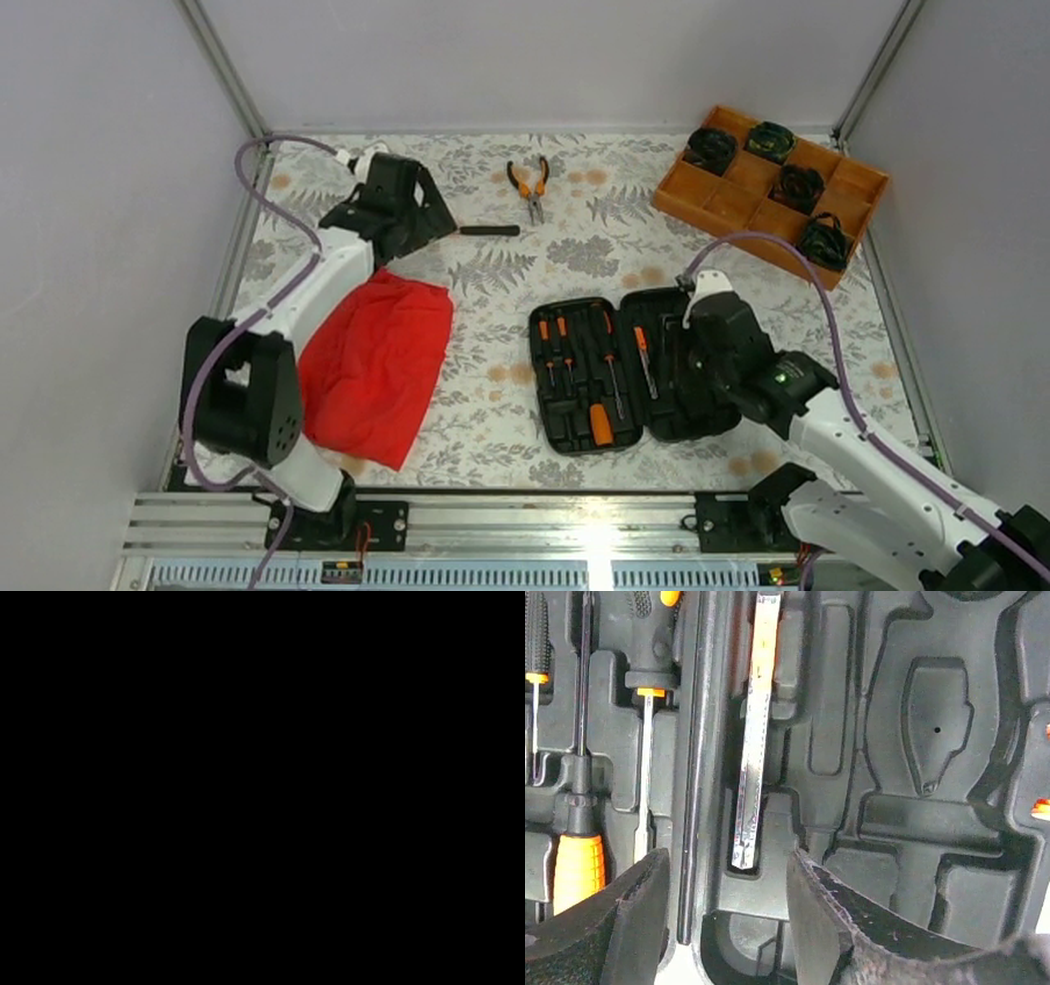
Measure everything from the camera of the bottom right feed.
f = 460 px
what's the side-to-side gap from the fingers to the case at [934, 740]
Give it in inches. Roughly is fine. -> 4 inches to the right
How far does the case at [934, 740] lie from the point of view of this shot? Give it in inches. Roughly is fine. -> 8 inches
